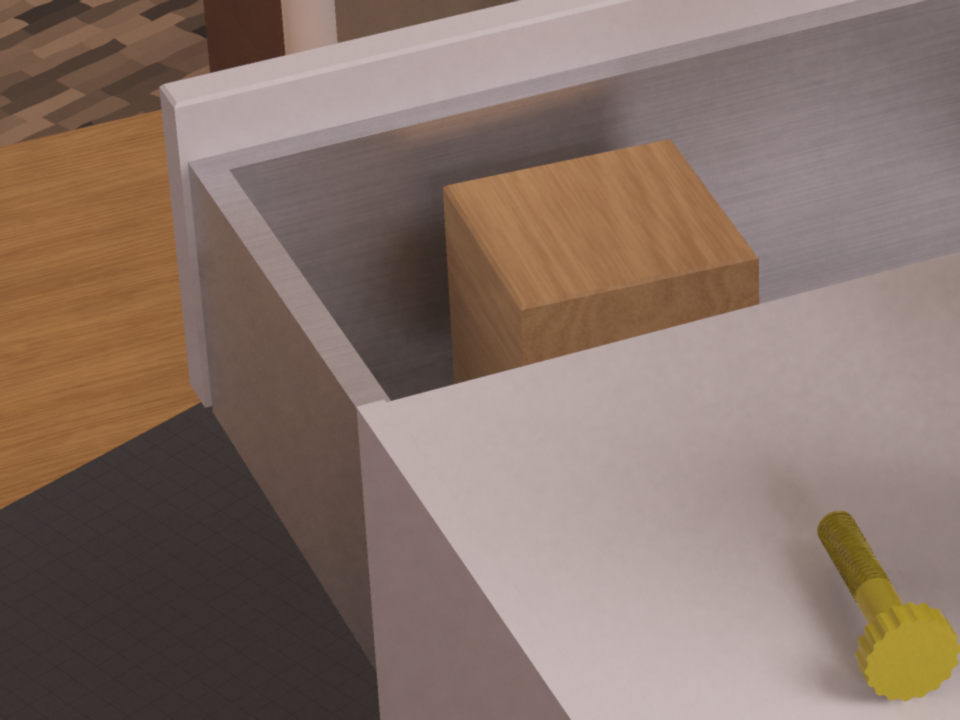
Q: Does the bolt at [894, 629] sit beyond the 100 cm mark from the camera? Answer in JSON.
A: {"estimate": false}
Q: Given the surface at [501, 240] and the surface at [914, 597], return the one farther from the camera. Answer in JSON.
A: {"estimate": "surface at [501, 240]"}
Q: What is the depth value of the surface at [33, 52] (cm)? Answer in JSON.
A: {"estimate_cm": 315.6}
Q: So how far away from us is the surface at [293, 84] in this picture (cm)? Answer in JSON.
A: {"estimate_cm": 100.1}
Q: Which one is more in the foreground, the surface at [337, 331] or the surface at [227, 675]? Answer in JSON.
A: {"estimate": "surface at [337, 331]"}
Q: For this image, determine the depth of the surface at [79, 303]. [cm] Answer in JSON.
A: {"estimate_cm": 199.5}
